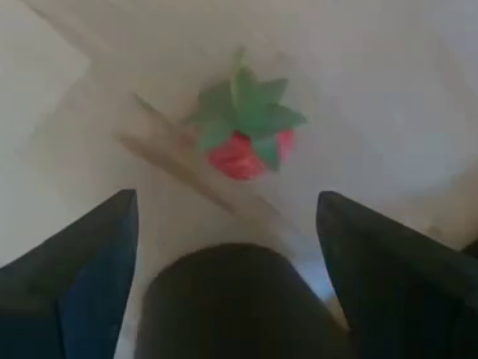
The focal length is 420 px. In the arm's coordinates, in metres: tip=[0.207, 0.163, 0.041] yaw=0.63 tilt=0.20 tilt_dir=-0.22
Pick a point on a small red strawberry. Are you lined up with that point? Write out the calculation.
Small red strawberry: pixel (242, 119)
Going straight down, the gripper lands at: (213, 135)
Offset right in the image ≈ 0.010 m
Offset up in the image ≈ 0.005 m
Image right, in the arm's axes = (cos(yaw), sin(yaw)) = (cos(0.63), sin(0.63)) = (0.808, 0.589)
Image up, in the arm's axes = (-sin(yaw), cos(yaw)) = (-0.589, 0.808)
Move = offset right × image right + offset up × image up = 0.010 × (0.808, 0.589) + 0.005 × (-0.589, 0.808) = (0.005, 0.010) m
Goal = tip + move = (0.207, 0.163) + (0.005, 0.010) = (0.212, 0.173) m
Length of the move = √(0.005² + 0.010²) = 0.011 m
Lined up (within 0.02 m)? 0.011 < 0.02, so yes
